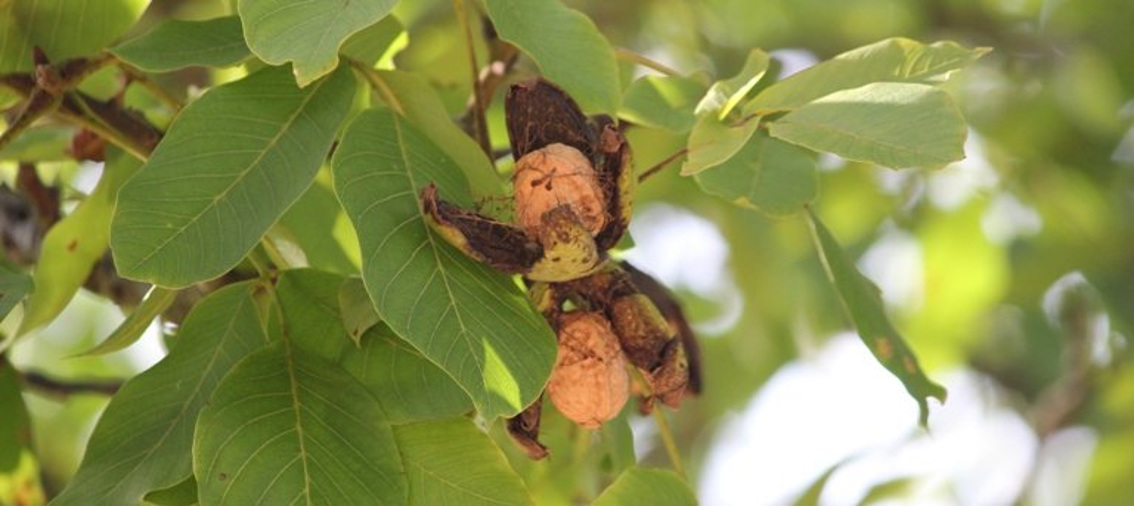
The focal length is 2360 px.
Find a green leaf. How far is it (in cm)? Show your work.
Location: (436, 270)
Edges: (350, 126), (521, 409)
Span in pixels = √((521 − 350)² + (409 − 126)²) = 331 px
True span ≈ 10.3 cm
Distance = focal length × true span / span in pixels = 2360 × 10.3 / 331 = 73.4 cm
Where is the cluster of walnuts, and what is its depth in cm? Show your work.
Location: (578, 264)
Edges: (516, 84), (625, 403)
Span in pixels = √((625 − 516)² + (403 − 84)²) = 337 px
True span ≈ 11.0 cm
Distance = focal length × true span / span in pixels = 2360 × 11.0 / 337 = 77.0 cm
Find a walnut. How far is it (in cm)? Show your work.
Location: (588, 371)
Edges: (583, 312), (594, 428)
Span in pixels = √((594 − 583)² + (428 − 312)²) = 117 px
True span ≈ 3.9 cm
Distance = focal length × true span / span in pixels = 2360 × 3.9 / 117 = 78.7 cm
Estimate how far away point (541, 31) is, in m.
0.765
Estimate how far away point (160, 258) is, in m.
0.739
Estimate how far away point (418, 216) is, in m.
0.744
